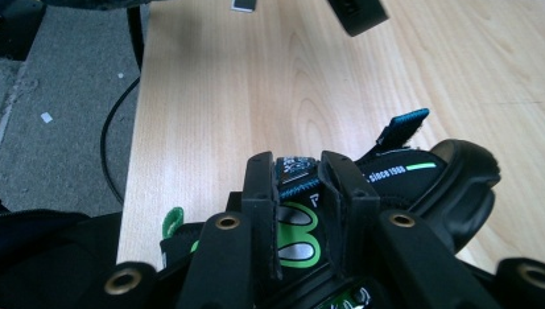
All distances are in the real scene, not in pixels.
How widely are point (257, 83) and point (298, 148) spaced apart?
65 mm

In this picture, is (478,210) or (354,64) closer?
(478,210)

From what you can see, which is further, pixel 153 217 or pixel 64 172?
pixel 64 172

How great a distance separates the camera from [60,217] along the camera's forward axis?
30.1 cm

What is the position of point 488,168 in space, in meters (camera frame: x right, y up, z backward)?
(0.070, -0.004, -0.092)

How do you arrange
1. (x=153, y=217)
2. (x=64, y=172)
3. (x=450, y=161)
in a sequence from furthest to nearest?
(x=64, y=172)
(x=153, y=217)
(x=450, y=161)

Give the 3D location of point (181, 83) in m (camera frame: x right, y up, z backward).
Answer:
(-0.071, 0.055, -0.223)

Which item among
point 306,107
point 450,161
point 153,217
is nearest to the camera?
point 450,161

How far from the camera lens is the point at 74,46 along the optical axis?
1.01 meters

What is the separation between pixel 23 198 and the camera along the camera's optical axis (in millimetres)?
764

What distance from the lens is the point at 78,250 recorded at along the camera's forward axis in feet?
0.87

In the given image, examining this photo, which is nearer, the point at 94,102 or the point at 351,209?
the point at 351,209

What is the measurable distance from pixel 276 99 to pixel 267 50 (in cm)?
5.3

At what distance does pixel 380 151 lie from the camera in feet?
0.38

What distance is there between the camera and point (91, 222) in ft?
0.98

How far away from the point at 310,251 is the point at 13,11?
1.45 meters

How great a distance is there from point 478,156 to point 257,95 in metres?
0.16

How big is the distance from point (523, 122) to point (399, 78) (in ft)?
0.37

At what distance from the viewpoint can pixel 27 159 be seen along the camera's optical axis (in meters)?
0.81

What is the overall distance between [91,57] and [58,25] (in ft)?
0.67

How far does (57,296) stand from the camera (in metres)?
0.24

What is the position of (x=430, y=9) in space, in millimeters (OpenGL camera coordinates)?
(171, 156, -307)

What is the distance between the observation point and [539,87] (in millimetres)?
270
